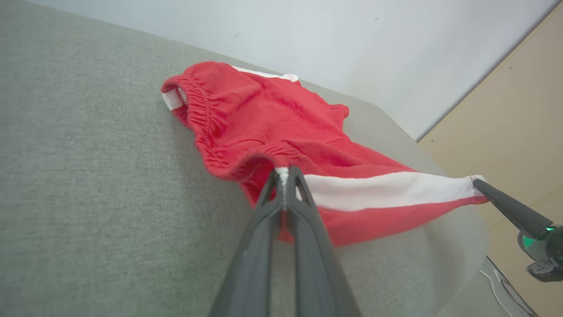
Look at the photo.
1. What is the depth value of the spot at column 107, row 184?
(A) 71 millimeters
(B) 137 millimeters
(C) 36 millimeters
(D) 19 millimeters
(B) 137 millimeters
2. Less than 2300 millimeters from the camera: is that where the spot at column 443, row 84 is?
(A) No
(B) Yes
(B) Yes
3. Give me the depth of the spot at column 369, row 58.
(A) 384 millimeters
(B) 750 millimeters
(B) 750 millimeters
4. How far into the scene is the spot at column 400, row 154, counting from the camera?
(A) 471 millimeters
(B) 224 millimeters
(A) 471 millimeters
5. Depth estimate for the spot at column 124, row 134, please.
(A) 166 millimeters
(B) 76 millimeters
(A) 166 millimeters
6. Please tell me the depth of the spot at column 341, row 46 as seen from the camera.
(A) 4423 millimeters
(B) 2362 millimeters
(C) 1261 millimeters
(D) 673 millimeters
(D) 673 millimeters
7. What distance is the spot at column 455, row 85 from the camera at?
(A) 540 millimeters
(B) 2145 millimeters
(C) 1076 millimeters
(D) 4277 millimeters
(C) 1076 millimeters
